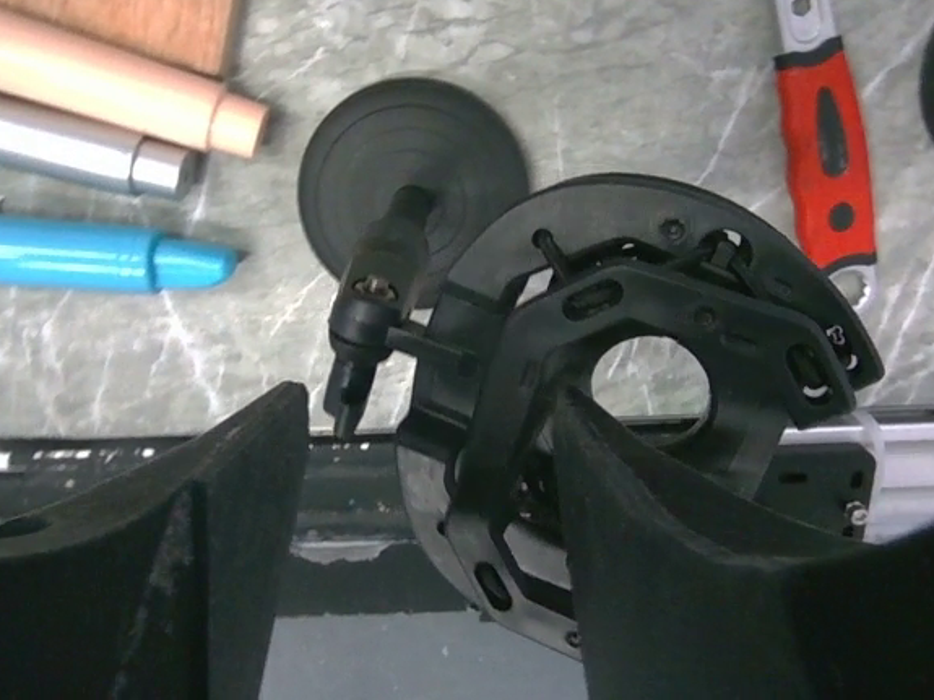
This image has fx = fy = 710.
Determine the physical width of the handle near (821,106).
[a] 0.7 inches [b] 1.3 inches
b
Estimate the actual length of the handle near (821,106).
[a] 7.1 inches [b] 12.5 inches [c] 4.0 inches [d] 2.3 inches
c
What's the depth to the handle near (821,106)?
[a] 12.2 inches [b] 4.7 inches [c] 7.6 inches
a
